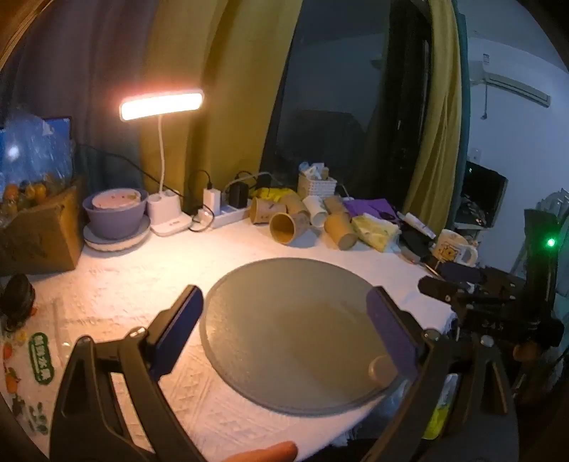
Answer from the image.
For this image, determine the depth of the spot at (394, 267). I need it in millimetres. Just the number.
472
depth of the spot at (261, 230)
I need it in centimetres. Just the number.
56.0
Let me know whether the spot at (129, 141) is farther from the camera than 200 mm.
Yes.
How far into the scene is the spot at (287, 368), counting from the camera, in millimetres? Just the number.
224
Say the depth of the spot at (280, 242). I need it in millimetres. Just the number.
510
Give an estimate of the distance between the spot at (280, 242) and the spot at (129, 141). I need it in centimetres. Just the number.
44.3
